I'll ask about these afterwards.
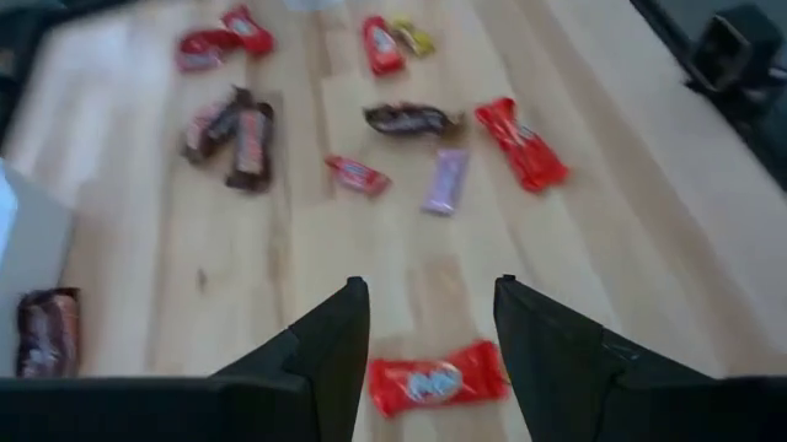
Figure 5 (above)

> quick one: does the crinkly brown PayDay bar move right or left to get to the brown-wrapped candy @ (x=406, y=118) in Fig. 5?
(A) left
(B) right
(B)
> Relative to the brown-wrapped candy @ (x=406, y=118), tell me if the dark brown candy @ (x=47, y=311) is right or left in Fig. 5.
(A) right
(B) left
(B)
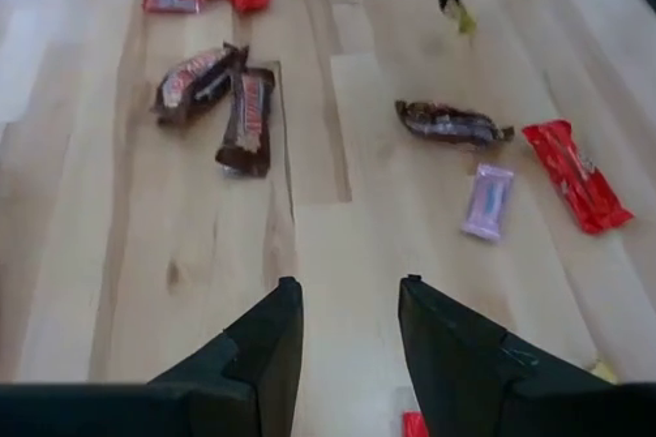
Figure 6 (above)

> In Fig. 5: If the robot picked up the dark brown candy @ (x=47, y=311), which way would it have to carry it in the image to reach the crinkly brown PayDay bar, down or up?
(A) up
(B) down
(A)
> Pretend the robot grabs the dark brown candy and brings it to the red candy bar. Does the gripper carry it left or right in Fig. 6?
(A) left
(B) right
(B)
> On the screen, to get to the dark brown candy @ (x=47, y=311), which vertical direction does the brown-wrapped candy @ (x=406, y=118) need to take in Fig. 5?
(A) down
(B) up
(A)
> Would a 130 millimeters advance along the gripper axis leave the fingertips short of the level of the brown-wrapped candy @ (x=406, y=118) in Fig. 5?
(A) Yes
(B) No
(A)
